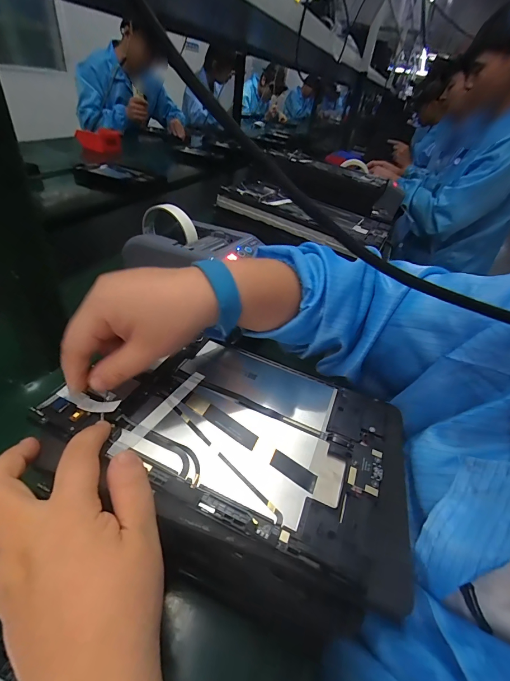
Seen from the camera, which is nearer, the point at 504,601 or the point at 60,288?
the point at 504,601

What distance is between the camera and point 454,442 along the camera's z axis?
211mm

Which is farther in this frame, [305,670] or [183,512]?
[305,670]

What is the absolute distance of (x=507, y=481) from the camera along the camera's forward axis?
164 mm

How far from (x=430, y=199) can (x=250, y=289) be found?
102.1cm

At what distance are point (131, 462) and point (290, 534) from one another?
0.10m

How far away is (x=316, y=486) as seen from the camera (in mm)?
208

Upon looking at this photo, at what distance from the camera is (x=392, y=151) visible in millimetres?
1583

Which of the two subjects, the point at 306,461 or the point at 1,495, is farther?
the point at 306,461

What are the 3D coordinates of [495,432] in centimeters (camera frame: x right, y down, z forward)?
(14.7, 5.6, 19.5)

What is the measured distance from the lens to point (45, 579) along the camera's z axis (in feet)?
0.48

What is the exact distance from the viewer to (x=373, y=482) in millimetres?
214

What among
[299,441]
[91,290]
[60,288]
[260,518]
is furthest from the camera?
[60,288]

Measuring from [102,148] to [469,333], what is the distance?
1475mm

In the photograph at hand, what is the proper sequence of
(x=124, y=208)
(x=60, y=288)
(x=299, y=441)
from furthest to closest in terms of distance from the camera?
(x=124, y=208)
(x=60, y=288)
(x=299, y=441)

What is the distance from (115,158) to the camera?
50.57 inches

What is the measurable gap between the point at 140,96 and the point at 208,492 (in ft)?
5.74

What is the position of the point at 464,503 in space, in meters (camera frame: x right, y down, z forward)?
(0.115, 0.089, 0.175)

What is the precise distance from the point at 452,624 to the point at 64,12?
293.2 centimetres

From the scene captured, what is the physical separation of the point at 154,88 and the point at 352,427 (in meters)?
2.15

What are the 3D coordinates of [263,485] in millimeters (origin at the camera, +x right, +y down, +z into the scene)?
(5, 93, 205)

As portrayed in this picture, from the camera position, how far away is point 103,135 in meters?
1.29

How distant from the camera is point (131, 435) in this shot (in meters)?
0.22
